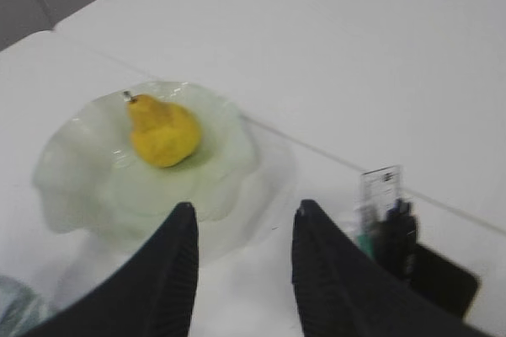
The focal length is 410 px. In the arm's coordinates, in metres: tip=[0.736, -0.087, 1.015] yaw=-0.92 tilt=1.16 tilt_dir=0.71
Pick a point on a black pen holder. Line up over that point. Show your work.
Black pen holder: pixel (434, 280)
Where the gripper would land: below the image
Gap right in the image ≈ 0.091 m
Gap up in the image ≈ 0.027 m
Image right, in the arm's axes = (cos(yaw), sin(yaw)) = (cos(-0.92), sin(-0.92)) = (0.606, -0.796)
Image up, in the arm's axes = (-sin(yaw), cos(yaw)) = (0.796, 0.606)
Move = gap right × image right + gap up × image up = 0.091 × (0.606, -0.796) + 0.027 × (0.796, 0.606) = (0.077, -0.056) m
Target = tip + move = (0.736, -0.087) + (0.077, -0.056) = (0.813, -0.143) m
Distance to move = √(0.077² + (-0.056)²) = 0.095 m
Lined up to begin with (within 0.02 m)? 0.095 ≥ 0.02, so no
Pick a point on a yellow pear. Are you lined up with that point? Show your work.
Yellow pear: pixel (162, 131)
Where the gripper would land: below the image
Gap right in the image ≈ -0.107 m
Gap up in the image ≈ 0.218 m
Image right, in the arm's axes = (cos(yaw), sin(yaw)) = (cos(-0.92), sin(-0.92)) = (0.606, -0.796)
Image up, in the arm's axes = (-sin(yaw), cos(yaw)) = (0.796, 0.606)
Move = gap right × image right + gap up × image up = -0.107 × (0.606, -0.796) + 0.218 × (0.796, 0.606) = (0.109, 0.217) m
Target = tip + move = (0.736, -0.087) + (0.109, 0.217) = (0.845, 0.130) m
Distance to move = √(0.109² + 0.217²) = 0.243 m
Lined up (within 0.02 m)? 0.243 ≥ 0.02, so no
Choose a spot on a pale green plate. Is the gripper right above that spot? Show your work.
Pale green plate: pixel (86, 193)
Where the gripper would land: below the image
Gap right in the image ≈ -0.196 m
Gap up in the image ≈ 0.182 m
Image right, in the arm's axes = (cos(yaw), sin(yaw)) = (cos(-0.92), sin(-0.92)) = (0.606, -0.796)
Image up, in the arm's axes = (-sin(yaw), cos(yaw)) = (0.796, 0.606)
Move = gap right × image right + gap up × image up = -0.196 × (0.606, -0.796) + 0.182 × (0.796, 0.606) = (0.026, 0.266) m
Target = tip + move = (0.736, -0.087) + (0.026, 0.266) = (0.762, 0.179) m
Distance to move = √(0.026² + 0.266²) = 0.267 m
Lined up (within 0.02 m)? 0.267 ≥ 0.02, so no
